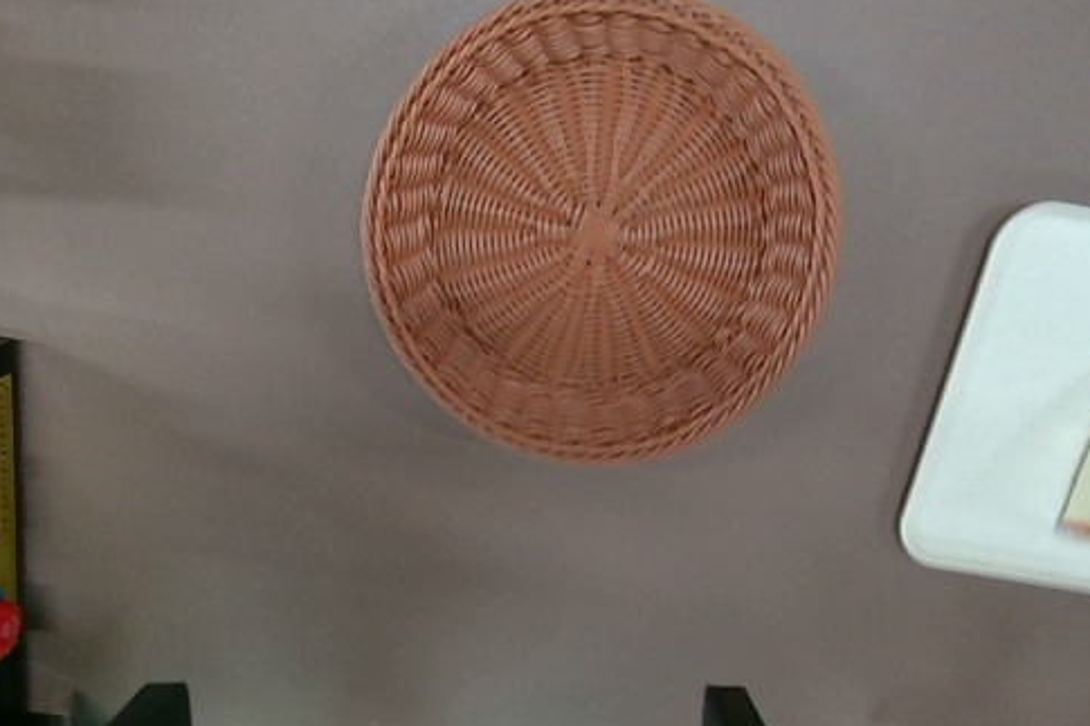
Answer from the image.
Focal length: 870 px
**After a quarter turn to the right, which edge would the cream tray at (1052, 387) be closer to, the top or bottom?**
bottom

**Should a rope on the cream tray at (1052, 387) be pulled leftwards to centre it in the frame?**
yes

